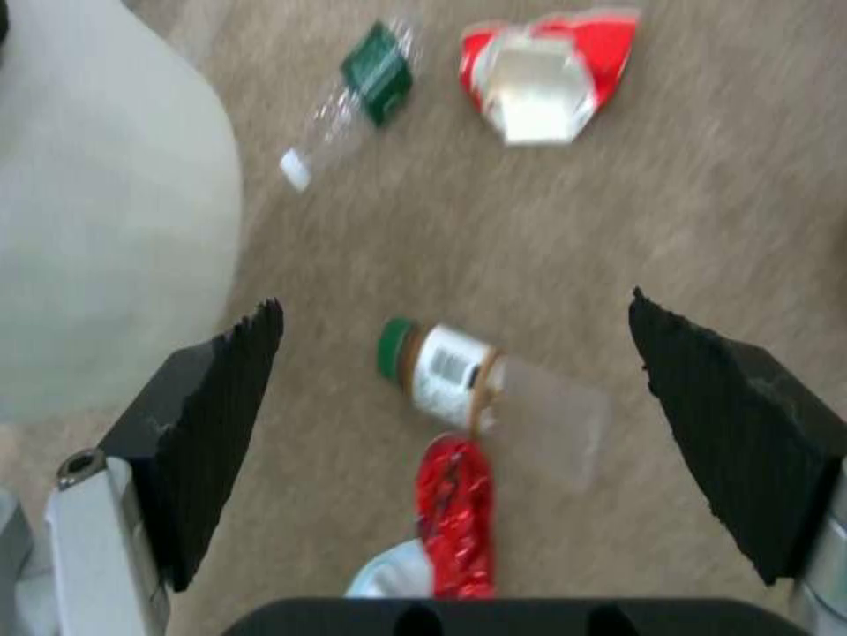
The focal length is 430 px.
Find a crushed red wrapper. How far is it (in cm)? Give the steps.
Pixel: (454, 475)
Edge pixels: (419, 517), (491, 516)
Size in the image = √((491 - 419)² + (517 - 516)²) = 72 px
True size ≈ 4.8 cm
Depth = focal length × true size / size in the image = 430 × 4.8 / 72 = 28.7 cm
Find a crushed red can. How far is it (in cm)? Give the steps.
Pixel: (536, 78)
Edge pixels: (466, 89), (622, 72)
Size in the image = √((622 - 466)² + (89 - 72)²) = 157 px
True size ≈ 13.4 cm
Depth = focal length × true size / size in the image = 430 × 13.4 / 157 = 36.7 cm
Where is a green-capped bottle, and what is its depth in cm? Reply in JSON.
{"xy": [378, 71], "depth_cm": 41.4}
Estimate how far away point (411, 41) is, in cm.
48.1
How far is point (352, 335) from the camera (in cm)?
39.9
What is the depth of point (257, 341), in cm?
10.9
